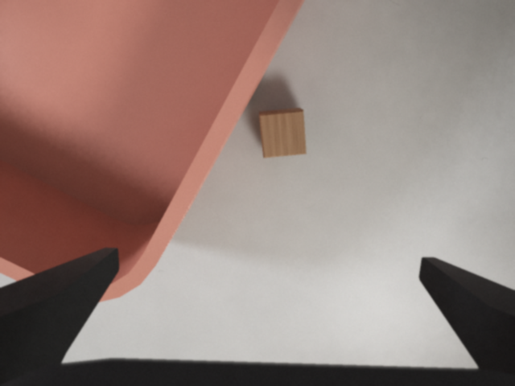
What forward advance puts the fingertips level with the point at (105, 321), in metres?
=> approx. 0.121 metres
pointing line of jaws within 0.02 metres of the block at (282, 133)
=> no
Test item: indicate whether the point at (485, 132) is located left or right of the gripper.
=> right
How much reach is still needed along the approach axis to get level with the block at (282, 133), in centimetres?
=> approx. 9.4 centimetres
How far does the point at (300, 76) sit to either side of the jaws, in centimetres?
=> 2.0 centimetres to the right
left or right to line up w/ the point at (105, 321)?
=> left
